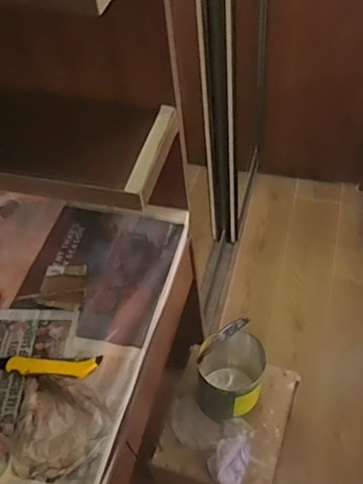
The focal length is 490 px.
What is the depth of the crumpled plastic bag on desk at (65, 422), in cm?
75.2
